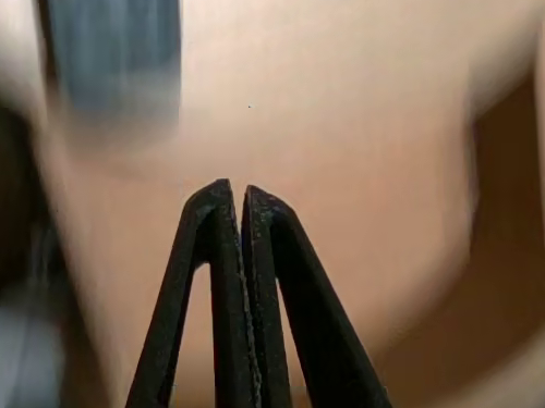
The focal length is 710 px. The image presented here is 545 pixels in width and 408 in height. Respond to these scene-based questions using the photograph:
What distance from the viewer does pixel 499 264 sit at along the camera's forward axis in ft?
1.482

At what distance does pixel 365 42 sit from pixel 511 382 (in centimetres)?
20.6

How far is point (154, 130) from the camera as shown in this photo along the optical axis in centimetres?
28.3

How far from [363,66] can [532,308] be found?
18.9cm

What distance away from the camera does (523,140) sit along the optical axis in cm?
42.3

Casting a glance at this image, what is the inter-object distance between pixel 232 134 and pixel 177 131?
0.025 metres

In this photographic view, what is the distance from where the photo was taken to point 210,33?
11.31 inches

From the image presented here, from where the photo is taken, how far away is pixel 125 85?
0.263m

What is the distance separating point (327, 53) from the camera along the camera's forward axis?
0.312m

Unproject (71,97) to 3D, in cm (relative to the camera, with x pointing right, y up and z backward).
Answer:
(-7.4, 3.9, -25.4)

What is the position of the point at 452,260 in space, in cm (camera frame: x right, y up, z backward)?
(11.3, -3.7, -46.9)

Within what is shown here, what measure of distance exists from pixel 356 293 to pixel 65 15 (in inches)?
10.50

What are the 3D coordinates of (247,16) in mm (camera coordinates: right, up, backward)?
(-11, 76, -294)

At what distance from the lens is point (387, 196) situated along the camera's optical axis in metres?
0.446

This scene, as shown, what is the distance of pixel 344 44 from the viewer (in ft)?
1.034

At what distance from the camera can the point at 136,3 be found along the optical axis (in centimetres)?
25.7
